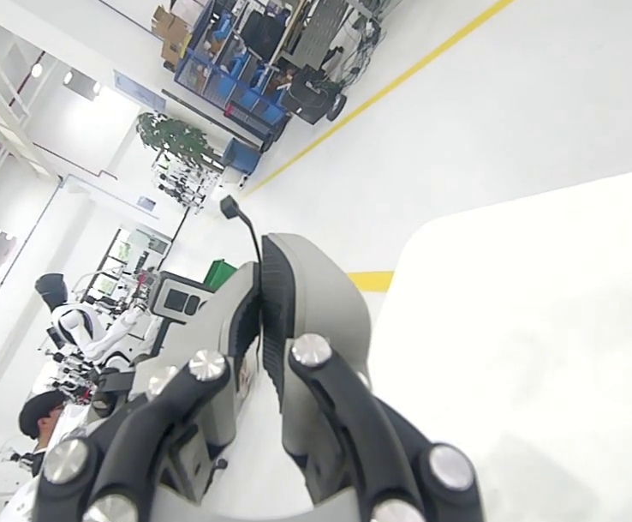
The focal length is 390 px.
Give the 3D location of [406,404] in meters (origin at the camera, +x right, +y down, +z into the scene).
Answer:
(0.089, 0.147, 0.412)

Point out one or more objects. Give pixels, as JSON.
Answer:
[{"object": "zip tie", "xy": [233, 207]}]

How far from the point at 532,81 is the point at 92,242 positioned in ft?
21.013

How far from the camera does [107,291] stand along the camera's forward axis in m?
5.686

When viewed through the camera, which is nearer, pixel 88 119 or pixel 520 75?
pixel 520 75

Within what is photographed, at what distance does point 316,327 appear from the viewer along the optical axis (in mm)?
99

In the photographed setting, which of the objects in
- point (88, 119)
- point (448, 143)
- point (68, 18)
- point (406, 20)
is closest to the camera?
point (448, 143)

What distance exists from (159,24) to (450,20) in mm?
3557

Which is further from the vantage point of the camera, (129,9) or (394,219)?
(129,9)

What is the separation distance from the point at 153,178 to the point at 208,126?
1.684 meters

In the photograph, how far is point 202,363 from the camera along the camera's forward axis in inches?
3.26

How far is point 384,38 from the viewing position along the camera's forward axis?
3.328 m

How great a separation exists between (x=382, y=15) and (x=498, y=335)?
4081 millimetres

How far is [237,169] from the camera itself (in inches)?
216.12

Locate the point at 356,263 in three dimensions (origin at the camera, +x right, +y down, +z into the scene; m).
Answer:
(0.186, 0.013, 2.005)

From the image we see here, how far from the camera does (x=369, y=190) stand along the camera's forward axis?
2289 millimetres

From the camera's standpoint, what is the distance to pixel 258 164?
5.467 meters

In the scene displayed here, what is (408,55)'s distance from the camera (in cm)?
273.5
